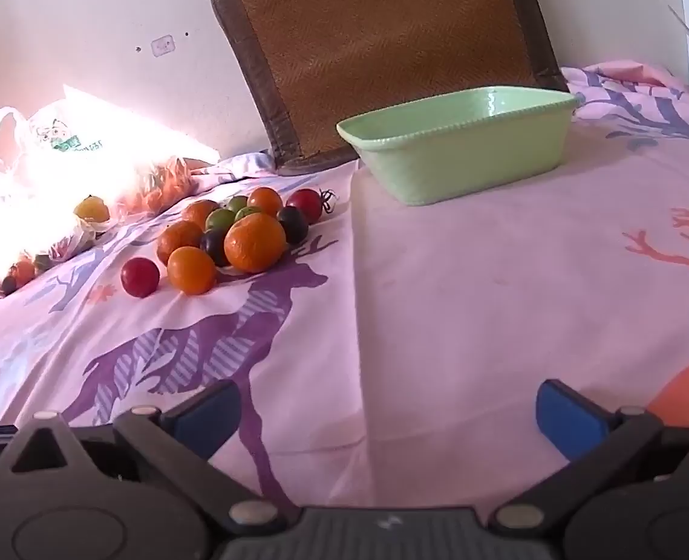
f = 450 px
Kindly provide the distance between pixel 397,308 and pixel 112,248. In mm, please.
It comes to 374mm.
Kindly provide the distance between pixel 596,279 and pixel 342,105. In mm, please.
It comes to 431mm.
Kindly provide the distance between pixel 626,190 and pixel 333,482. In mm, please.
It comes to 246mm.
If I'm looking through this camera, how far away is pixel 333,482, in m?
0.138m from the camera.
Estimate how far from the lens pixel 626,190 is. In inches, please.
Roughly 9.6in.
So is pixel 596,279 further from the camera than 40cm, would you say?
No.
